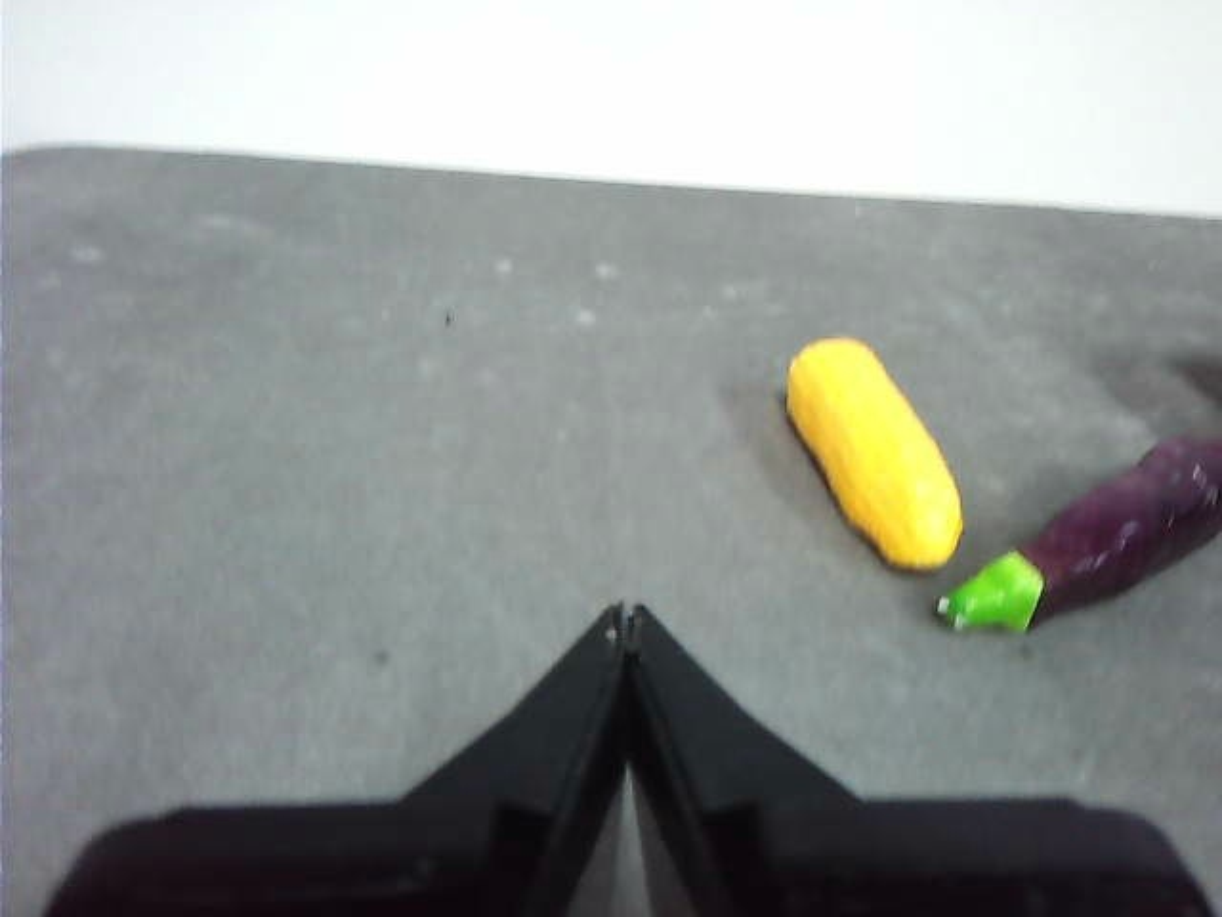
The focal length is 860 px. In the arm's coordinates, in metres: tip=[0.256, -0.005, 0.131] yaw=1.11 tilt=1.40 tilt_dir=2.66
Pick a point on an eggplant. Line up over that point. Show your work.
Eggplant: pixel (1152, 514)
Where the gripper would land: below the picture
Offset right in the picture ≈ 0.205 m
Offset up in the picture ≈ 0.170 m
Picture right, in the arm's axes = (cos(yaw), sin(yaw)) = (cos(1.11), sin(1.11)) = (0.445, 0.896)
Picture up, in the arm's axes = (-sin(yaw), cos(yaw)) = (-0.896, 0.445)
Move = offset right × picture right + offset up × picture up = 0.205 × (0.445, 0.896) + 0.170 × (-0.896, 0.445) = (-0.061, 0.259) m
New position = tip + move = (0.256, -0.005) + (-0.061, 0.259) = (0.195, 0.254) m
Length of the move = √((-0.061)² + 0.259²) = 0.266 m
Already lined up (within 0.02 m)? 0.266 ≥ 0.02, so no
